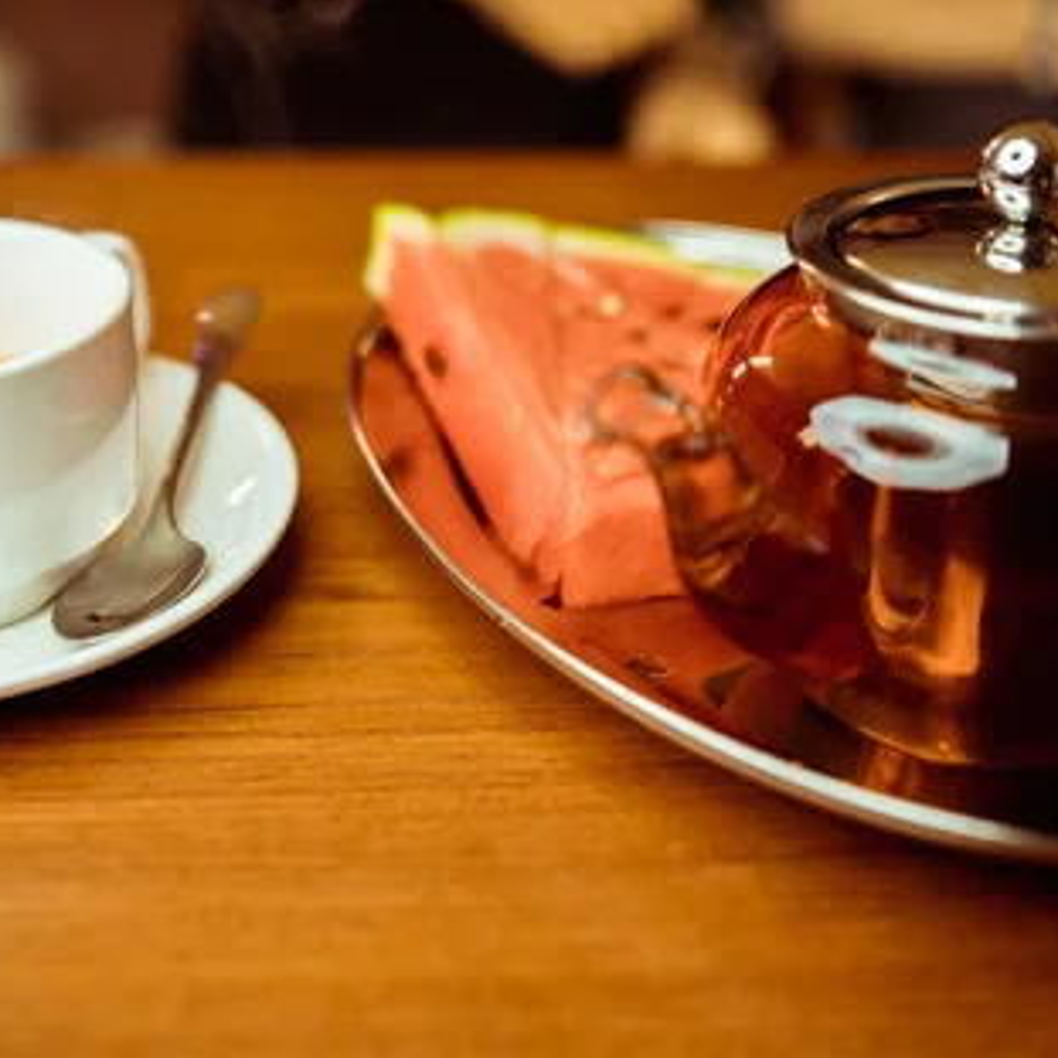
Operator: Taking 0.91m as the threshold, is the surface at (107, 566) beyond it from the camera?
Robot: no
Operator: is the glass teapot behind the watermelon slice at (542, 372) depth-wise
Robot: no
Operator: the depth at the teapot lid, in meters? No need to be exact. Use a full sentence.
Robot: The distance between the camera and the teapot lid comes out to 0.48m.
Operator: I'd like the distance from the camera to the surface at (39, 314). [meters] No need to be exact. Use a full sentence.
Robot: From the viewpoint of this photo, the surface at (39, 314) is 0.60m away.
Operator: What is the direct line distance between the surface at (624, 627) and the watermelon slice at (542, 372), in meters? No need to be exact. Use a full sentence.
Robot: The distance of the surface at (624, 627) from the watermelon slice at (542, 372) is about 0.08m.
Operator: What distance separates the surface at (624, 627) from the camera, in meters? No need to be exact. Use a full sentence.
Robot: Relative to the camera, the surface at (624, 627) sits at a depth of 0.56m.
Operator: Give the 3D distance separating the teapot lid at (1029, 250) and the glass teapot at (1012, 457). [meters] No need to be exact. Reply in plain English.
Robot: Straight-line distance, the teapot lid at (1029, 250) to the glass teapot at (1012, 457): 0.04m.
Operator: how far the surface at (107, 566) from the surface at (389, 648)
[meters] No need to be exact. Tell me briefly.
Robot: Straight-line distance, the surface at (107, 566) to the surface at (389, 648): 0.06m.
